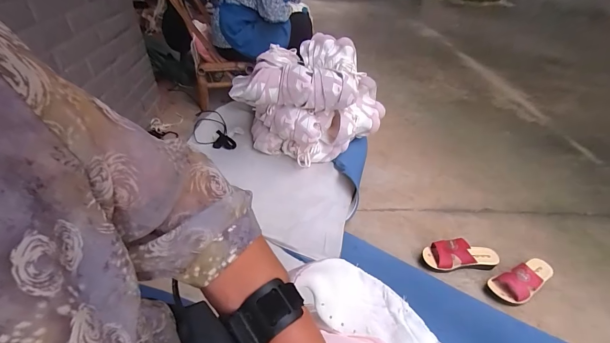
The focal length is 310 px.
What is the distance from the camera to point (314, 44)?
1.26 metres

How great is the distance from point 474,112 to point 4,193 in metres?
1.98

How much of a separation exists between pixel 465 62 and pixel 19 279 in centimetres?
292.4

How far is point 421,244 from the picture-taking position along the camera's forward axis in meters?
0.97

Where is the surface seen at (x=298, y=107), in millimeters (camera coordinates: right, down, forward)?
(-23, -229, 1116)

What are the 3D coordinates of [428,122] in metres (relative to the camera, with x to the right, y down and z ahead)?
(0.625, -0.246, 1.577)

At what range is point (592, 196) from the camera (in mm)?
1259

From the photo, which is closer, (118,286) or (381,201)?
(118,286)

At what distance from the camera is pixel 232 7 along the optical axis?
1279mm

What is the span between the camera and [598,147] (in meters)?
1.50

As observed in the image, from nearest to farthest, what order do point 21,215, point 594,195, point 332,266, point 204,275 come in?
point 21,215, point 204,275, point 332,266, point 594,195

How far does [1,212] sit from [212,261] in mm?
137

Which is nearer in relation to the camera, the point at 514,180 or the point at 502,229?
the point at 502,229

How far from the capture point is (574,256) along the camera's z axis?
980mm

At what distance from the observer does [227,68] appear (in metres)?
1.41

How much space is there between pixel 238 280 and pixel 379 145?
123.7 cm

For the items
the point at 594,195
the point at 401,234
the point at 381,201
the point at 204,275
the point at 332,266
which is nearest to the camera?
the point at 204,275

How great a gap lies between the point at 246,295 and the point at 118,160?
137 millimetres

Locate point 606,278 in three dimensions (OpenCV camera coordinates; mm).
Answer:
(893, 316, 923)

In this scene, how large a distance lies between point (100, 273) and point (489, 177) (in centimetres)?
141.0

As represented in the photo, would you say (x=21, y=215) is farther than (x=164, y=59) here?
No

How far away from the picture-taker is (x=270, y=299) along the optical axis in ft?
0.79

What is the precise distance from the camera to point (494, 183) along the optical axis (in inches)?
49.53
